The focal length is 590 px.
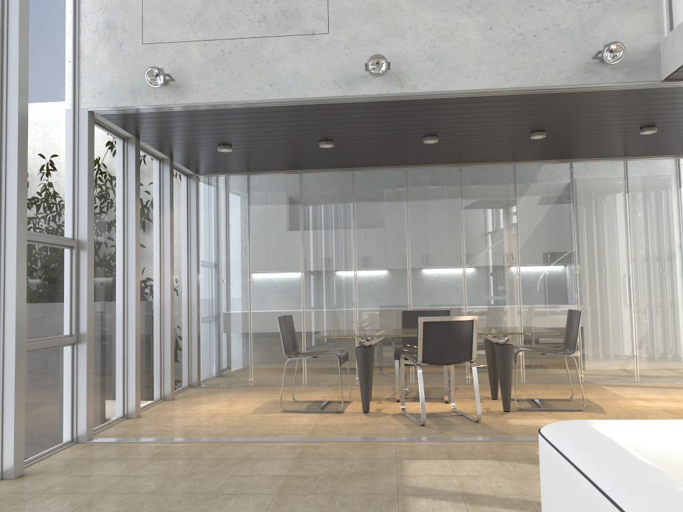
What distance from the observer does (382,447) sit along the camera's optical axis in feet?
14.3

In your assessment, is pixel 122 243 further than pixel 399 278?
No

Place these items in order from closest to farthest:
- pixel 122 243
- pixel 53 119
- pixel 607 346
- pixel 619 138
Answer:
pixel 53 119 → pixel 122 243 → pixel 619 138 → pixel 607 346

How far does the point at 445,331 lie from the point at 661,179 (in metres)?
3.96

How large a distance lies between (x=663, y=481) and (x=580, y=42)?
4074 mm

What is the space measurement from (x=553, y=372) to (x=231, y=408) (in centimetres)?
383

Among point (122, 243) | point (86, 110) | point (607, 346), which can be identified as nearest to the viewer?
point (86, 110)

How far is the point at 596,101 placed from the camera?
497 cm

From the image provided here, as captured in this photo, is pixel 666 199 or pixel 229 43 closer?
pixel 229 43

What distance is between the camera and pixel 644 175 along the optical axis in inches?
282

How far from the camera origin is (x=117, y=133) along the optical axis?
220 inches

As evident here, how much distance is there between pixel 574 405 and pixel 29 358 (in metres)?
4.80

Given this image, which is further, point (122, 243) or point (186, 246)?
point (186, 246)

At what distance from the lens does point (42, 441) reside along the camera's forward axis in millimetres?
4293

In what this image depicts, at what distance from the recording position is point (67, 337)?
466 cm

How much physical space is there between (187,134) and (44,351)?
2.40 metres

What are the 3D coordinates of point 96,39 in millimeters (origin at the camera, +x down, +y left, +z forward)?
(-1794, 2025, 4887)

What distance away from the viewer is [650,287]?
7.08 m

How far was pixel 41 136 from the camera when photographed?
14.4 ft

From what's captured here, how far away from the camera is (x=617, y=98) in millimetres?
4894

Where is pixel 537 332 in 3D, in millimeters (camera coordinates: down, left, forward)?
(698, -1789, 5407)

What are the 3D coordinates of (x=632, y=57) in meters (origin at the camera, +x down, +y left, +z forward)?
(-1.53, -2.23, 4.53)

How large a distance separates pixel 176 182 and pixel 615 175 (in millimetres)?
5348
